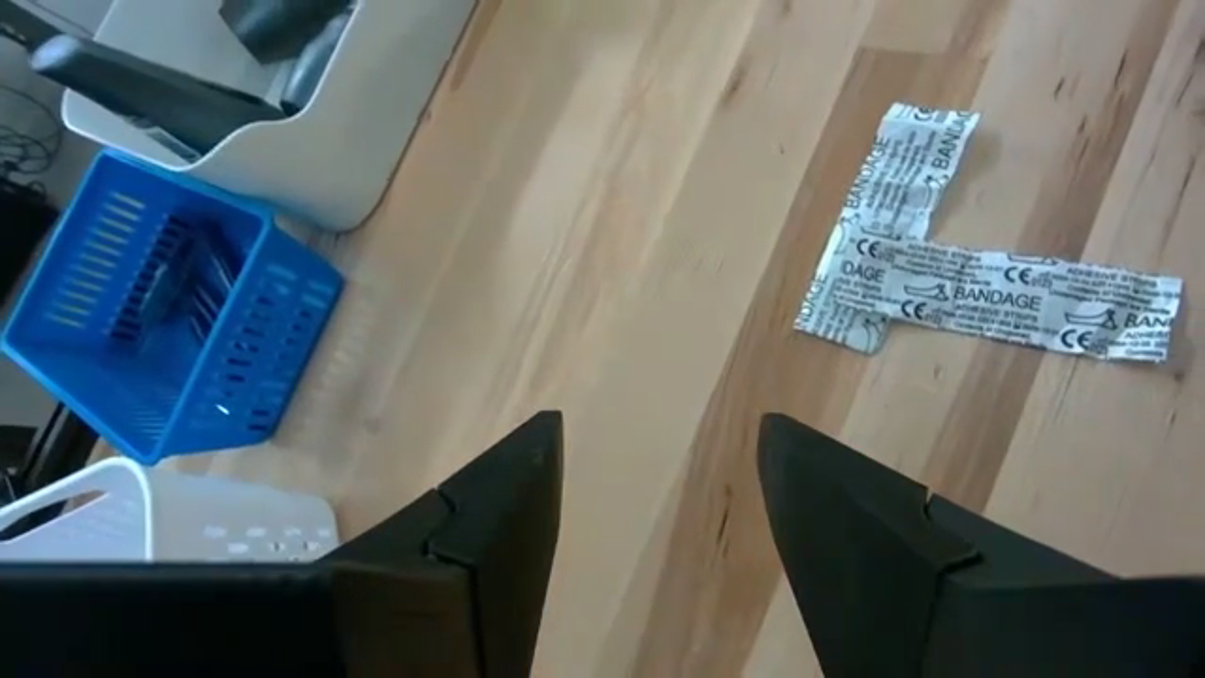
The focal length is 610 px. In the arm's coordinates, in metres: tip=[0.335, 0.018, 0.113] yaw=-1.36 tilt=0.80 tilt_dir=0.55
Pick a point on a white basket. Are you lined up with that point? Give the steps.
White basket: pixel (164, 516)
Spot straight below the gripper: (742, 516)
Offset right in the picture ≈ -0.166 m
Offset up in the picture ≈ -0.001 m
Picture right, in the arm's axes = (cos(yaw), sin(yaw)) = (cos(-1.36), sin(-1.36)) = (0.209, -0.978)
Picture up, in the arm's axes = (-sin(yaw), cos(yaw)) = (0.978, 0.209)
Move = offset right × picture right + offset up × picture up = -0.166 × (0.209, -0.978) + (-0.001) × (0.978, 0.209) = (-0.036, 0.162) m
Goal = tip + move = (0.335, 0.018) + (-0.036, 0.162) = (0.299, 0.180) m
Length of the move = √((-0.036)² + 0.162²) = 0.166 m
Lined up (within 0.02 m)? 0.166 ≥ 0.02, so no
